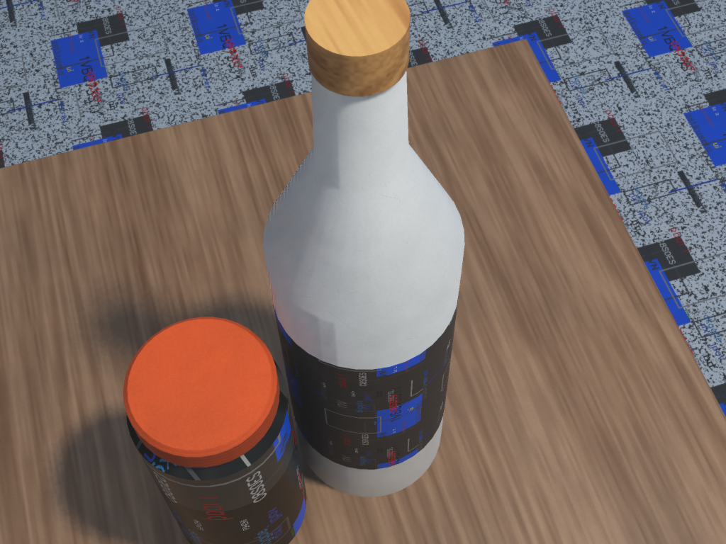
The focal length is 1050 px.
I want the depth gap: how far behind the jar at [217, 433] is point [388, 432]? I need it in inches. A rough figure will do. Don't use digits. Three inches.
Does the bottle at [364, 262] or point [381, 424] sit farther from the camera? Point [381, 424].
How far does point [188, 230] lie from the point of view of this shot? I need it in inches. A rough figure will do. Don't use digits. Twenty-four inches.
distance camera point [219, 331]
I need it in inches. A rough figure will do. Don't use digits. Sixteen inches.
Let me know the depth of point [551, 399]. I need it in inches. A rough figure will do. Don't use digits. Twenty-two inches.
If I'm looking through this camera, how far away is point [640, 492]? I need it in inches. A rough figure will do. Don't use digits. Twenty-one inches.
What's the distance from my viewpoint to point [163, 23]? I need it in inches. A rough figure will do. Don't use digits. Sixty-eight inches.
